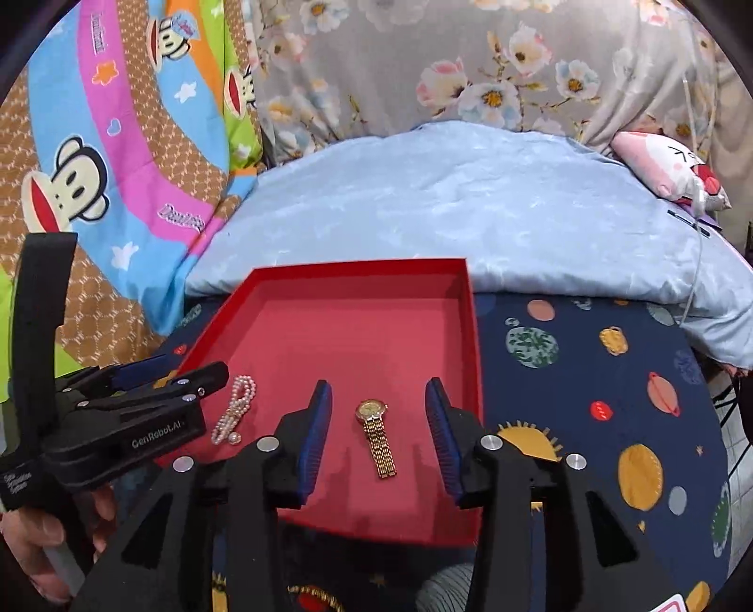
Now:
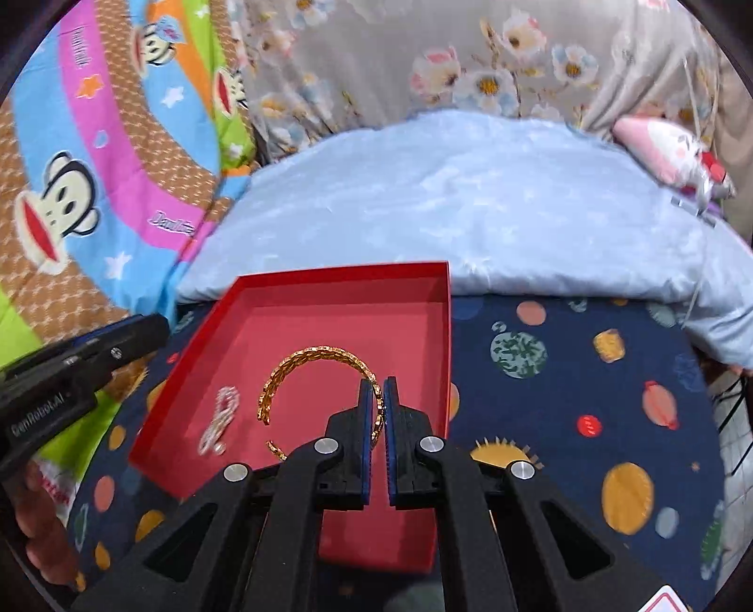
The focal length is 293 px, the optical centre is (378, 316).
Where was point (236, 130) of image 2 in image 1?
[244, 130]
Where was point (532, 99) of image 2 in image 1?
[535, 113]
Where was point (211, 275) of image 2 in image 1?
[222, 268]
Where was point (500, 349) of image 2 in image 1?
[515, 341]
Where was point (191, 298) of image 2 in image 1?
[201, 291]
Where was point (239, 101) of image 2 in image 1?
[249, 102]
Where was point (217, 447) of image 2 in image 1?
[232, 437]
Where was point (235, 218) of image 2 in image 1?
[244, 216]
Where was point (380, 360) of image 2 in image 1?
[400, 353]
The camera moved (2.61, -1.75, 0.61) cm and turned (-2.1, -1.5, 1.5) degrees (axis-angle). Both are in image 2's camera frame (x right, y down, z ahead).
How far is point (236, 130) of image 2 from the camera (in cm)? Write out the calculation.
Match in image 1: (244, 130)
Lens distortion: too large to triangulate
Depth ≈ 67.8 cm
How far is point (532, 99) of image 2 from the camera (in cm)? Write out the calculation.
Match in image 1: (535, 113)
Lens distortion: too large to triangulate
Depth ≈ 65.6 cm
